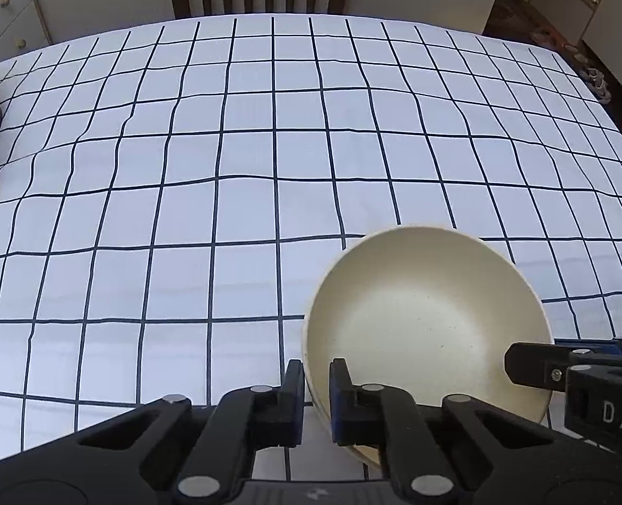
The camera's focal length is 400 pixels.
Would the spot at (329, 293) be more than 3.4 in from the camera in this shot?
yes
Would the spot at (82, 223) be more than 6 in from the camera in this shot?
yes
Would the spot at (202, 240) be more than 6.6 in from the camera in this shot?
yes
